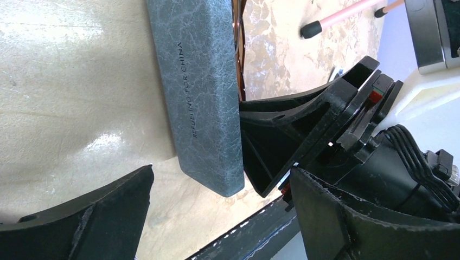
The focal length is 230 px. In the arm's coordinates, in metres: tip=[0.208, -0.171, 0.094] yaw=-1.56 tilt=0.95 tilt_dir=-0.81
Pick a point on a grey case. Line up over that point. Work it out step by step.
Grey case: pixel (190, 23)
Spot straight below the gripper: (153, 141)
Gap right in the picture: about -0.006 m, after correcting for the viewing angle (in raw pixels, the point is right of the landing spot)
Gap up in the picture: about 0.088 m
Picture right, in the arm's axes = (cos(yaw), sin(yaw)) = (cos(-1.56), sin(-1.56)) = (0.011, -1.000)
Picture up, in the arm's axes = (-sin(yaw), cos(yaw)) = (1.000, 0.011)
Move = gap right * picture right + gap up * picture up = -0.006 * (0.011, -1.000) + 0.088 * (1.000, 0.011) = (0.088, 0.007) m
New position = tip + move = (0.208, -0.171) + (0.088, 0.007) = (0.296, -0.164) m
Length of the move = sqrt(0.088^2 + 0.007^2) = 0.088 m
Lined up to begin with (within 0.02 m)? 0.088 >= 0.02, so no
